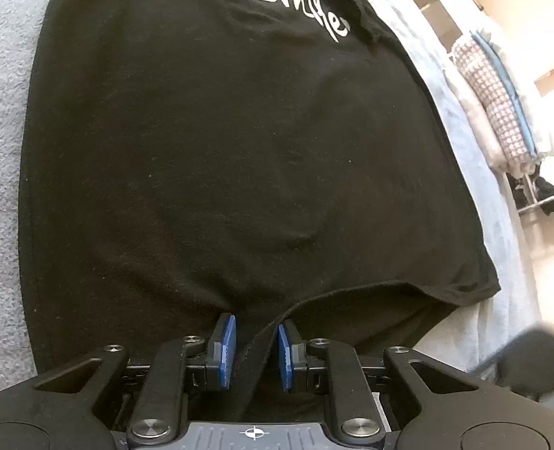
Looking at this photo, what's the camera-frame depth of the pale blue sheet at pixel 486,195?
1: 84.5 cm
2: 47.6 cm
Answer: 2
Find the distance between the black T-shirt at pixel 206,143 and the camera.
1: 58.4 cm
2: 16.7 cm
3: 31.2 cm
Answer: 2
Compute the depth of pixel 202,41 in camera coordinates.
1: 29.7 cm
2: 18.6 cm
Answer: 2
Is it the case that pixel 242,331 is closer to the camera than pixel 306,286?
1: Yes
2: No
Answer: 1
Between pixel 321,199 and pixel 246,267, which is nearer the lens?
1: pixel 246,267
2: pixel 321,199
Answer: 1
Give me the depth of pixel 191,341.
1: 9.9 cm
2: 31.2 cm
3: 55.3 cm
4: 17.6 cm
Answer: 1
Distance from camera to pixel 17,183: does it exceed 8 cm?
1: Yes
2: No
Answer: 1
